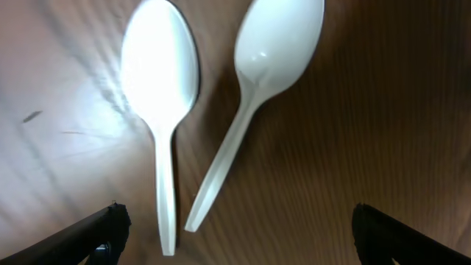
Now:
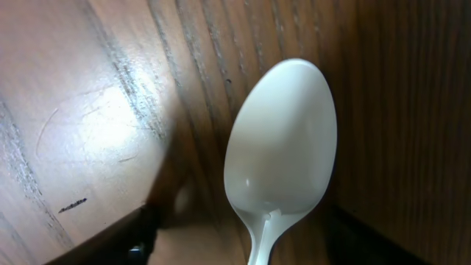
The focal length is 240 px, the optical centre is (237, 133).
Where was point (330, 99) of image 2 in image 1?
[187, 28]
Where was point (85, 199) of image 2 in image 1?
[41, 111]
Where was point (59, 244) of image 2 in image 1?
[28, 151]
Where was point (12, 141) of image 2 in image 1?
out of view
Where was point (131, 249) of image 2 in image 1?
on the gripper
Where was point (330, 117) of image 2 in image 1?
[190, 41]
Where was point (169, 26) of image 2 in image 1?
out of view
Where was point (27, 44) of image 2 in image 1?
out of view
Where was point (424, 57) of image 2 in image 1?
out of view
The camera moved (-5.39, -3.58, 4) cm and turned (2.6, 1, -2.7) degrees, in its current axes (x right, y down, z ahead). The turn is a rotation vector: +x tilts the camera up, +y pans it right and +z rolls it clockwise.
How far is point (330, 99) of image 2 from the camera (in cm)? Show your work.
In image 1: (187, 28)
Lens distortion: small
Corrected for the turn = (187, 28) rotated by (-2.6, -1, 2.7) degrees = (188, 38)
Disparity in x = 188 - 330 = -142 px
Pixels from centre = 188 - 237 = -49 px
Depth = (focal length · move right - pixels from centre · move ahead) / disparity = (240 · (-5.39) - (-49) · 4) / (-142) = (-1293.6 - (-196)) / (-142) = -1097.6 / (-142) = 7.7 cm
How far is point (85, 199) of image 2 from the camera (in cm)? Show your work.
In image 1: (41, 111)
Lens distortion: small
Corrected for the turn = (41, 111) rotated by (-2.6, -1, 2.7) degrees = (36, 112)
Disparity in y = 112 - 199 = -87 px
Pixels from centre = 112 - 133 = -21 px
Depth = (focal length · move down - pixels from centre · move ahead) / disparity = (240 · (-3.58) - (-21) · 4) / (-87) = (-859.2 - (-84)) / (-87) = -775.2 / (-87) = 8.9 cm
